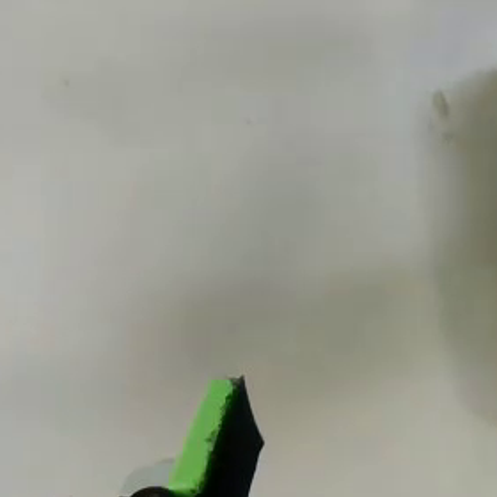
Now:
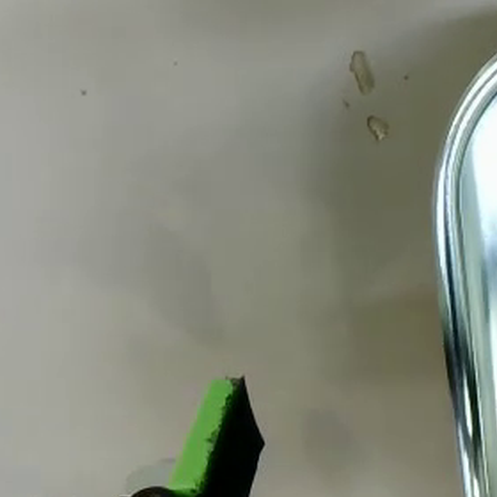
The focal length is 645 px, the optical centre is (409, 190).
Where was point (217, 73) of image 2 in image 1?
[343, 108]
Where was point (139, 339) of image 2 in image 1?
[282, 304]
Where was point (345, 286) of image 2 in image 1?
[434, 253]
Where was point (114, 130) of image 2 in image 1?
[267, 149]
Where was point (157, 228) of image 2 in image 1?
[299, 218]
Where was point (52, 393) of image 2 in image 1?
[204, 355]
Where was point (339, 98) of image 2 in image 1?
[427, 123]
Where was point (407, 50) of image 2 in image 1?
[470, 90]
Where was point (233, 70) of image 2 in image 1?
[354, 106]
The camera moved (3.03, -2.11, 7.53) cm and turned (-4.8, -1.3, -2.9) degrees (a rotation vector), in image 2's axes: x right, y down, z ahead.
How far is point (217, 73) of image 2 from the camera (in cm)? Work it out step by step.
In image 1: (343, 108)
Lens distortion: too large to triangulate
Depth ≈ 15.1 cm
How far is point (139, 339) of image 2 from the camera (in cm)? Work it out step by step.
In image 1: (282, 304)
Lens distortion: too large to triangulate
Depth ≈ 16.3 cm
